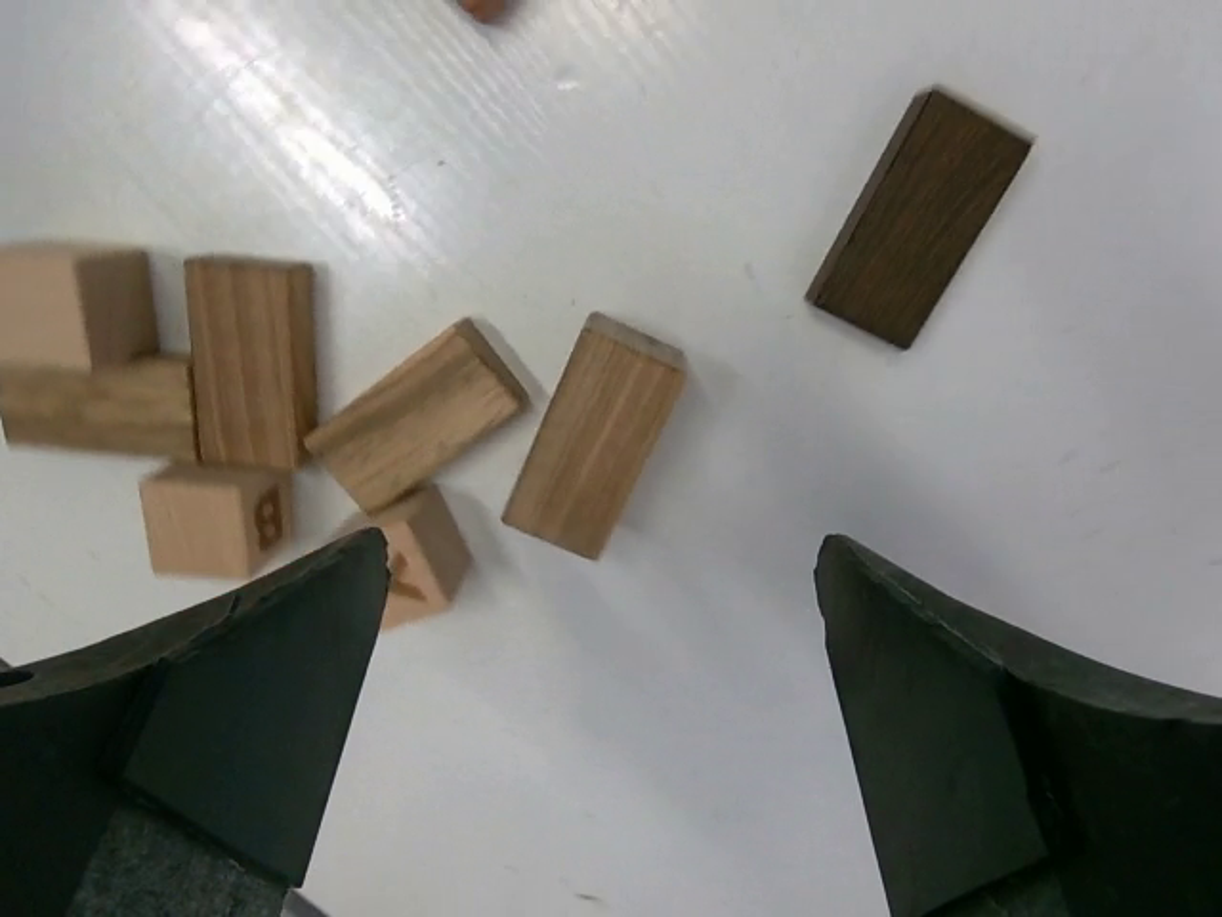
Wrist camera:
If you swept your eyes up from the bottom edge of the picture, which of the dark brown bar at x=921, y=214 or the tan bar at x=594, y=436 would you come to first? Answer in JSON. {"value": "the tan bar"}
To slip past the dark brown bar at x=921, y=214 without contact, should the gripper travel along the right or left part of the frame? Answer in JSON. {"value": "left"}
If a detector's box slid from the tan bar at x=594, y=436 onto the dark brown bar at x=921, y=214 by mistake, did it slide right or left? Answer in JSON. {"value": "right"}
